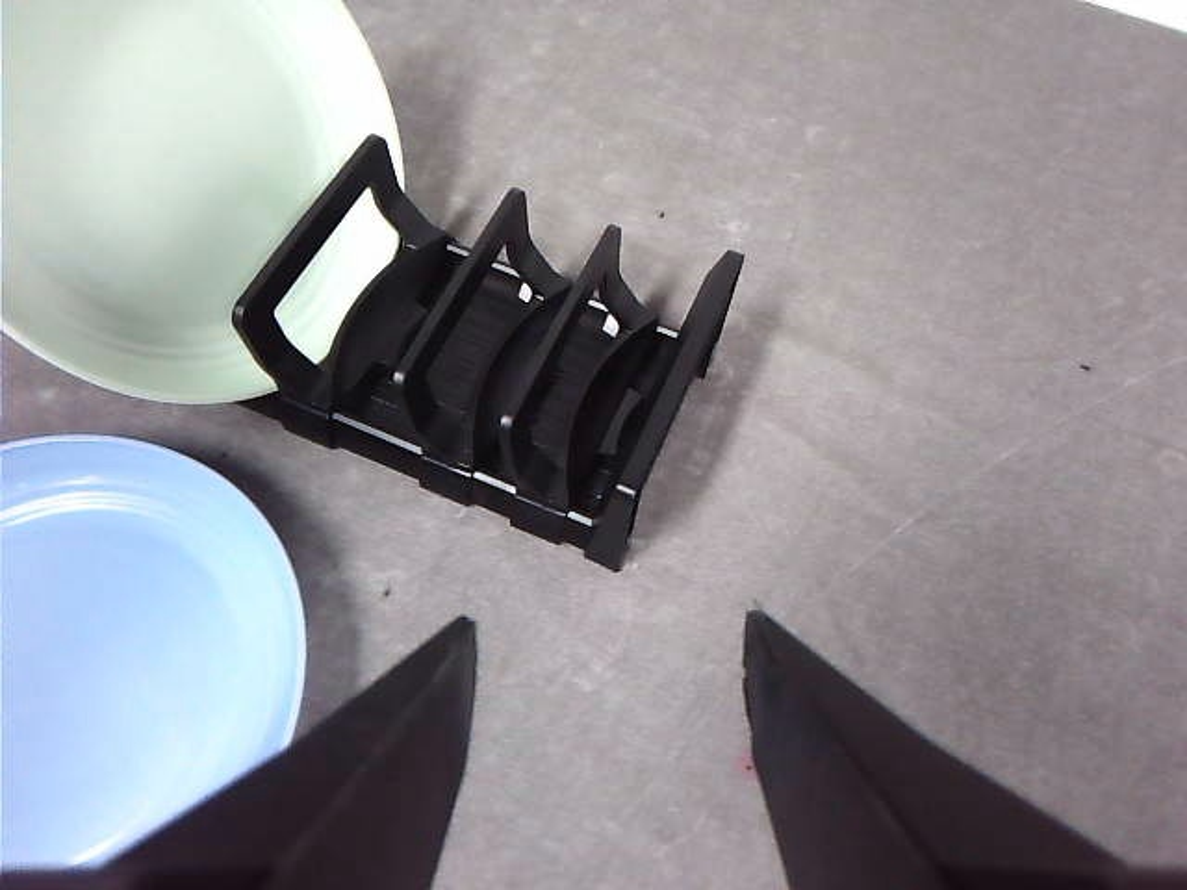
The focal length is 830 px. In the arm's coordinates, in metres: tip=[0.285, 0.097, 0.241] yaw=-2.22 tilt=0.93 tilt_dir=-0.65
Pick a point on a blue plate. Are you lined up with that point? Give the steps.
Blue plate: pixel (154, 622)
Where the gripper would land if it went straight down: (599, 834)
Offset right in the picture ≈ -0.174 m
Offset up in the picture ≈ 0.072 m
Picture right, in the arm's axes = (cos(yaw), sin(yaw)) = (cos(-2.22), sin(-2.22)) = (-0.605, -0.797)
Picture up, in the arm's axes = (-sin(yaw), cos(yaw)) = (0.797, -0.605)
Move = offset right × picture right + offset up × picture up = -0.174 × (-0.605, -0.797) + 0.072 × (0.797, -0.605) = (0.163, 0.095) m
Goal = tip + move = (0.285, 0.097) + (0.163, 0.095) = (0.448, 0.192) m
Length of the move = √(0.163² + 0.095²) = 0.189 m
Lined up (within 0.02 m)? 0.189 ≥ 0.02, so no
